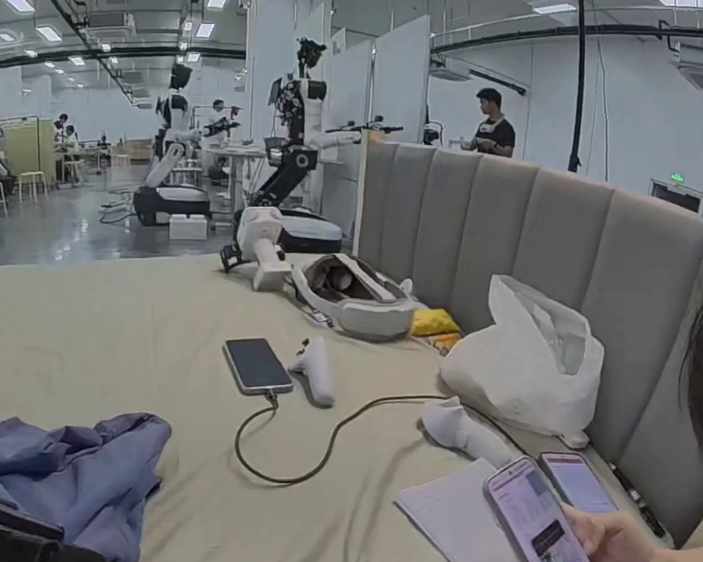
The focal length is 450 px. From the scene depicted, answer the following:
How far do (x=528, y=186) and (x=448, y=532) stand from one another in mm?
588

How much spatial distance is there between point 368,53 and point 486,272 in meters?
3.33

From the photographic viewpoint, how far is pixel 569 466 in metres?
0.54

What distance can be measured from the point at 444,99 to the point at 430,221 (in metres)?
9.09

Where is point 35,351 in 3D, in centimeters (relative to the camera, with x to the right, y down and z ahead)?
(-47.1, 8.8, 56.1)

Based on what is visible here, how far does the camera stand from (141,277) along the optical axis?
96.9cm

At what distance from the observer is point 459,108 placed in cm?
915.7

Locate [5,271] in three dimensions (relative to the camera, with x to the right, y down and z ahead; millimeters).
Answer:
(-844, -71, 911)

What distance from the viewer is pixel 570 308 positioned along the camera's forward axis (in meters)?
0.66

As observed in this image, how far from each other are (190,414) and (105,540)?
23.2 centimetres

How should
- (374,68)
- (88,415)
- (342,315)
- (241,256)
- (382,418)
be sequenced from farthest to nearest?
(374,68), (241,256), (342,315), (382,418), (88,415)

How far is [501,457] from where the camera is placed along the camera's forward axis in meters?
0.51

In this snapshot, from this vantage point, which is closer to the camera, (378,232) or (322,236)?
(378,232)

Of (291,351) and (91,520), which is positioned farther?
(291,351)

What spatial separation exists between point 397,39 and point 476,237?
278.9 centimetres

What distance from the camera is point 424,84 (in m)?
2.80

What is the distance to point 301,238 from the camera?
9.380 feet

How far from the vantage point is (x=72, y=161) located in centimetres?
593.9

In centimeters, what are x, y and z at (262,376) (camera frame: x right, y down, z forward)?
(-12.1, 13.1, 60.5)

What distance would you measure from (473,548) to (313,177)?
14.176 feet

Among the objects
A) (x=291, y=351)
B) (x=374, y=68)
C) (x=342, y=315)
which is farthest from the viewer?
(x=374, y=68)

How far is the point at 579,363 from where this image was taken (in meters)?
0.59
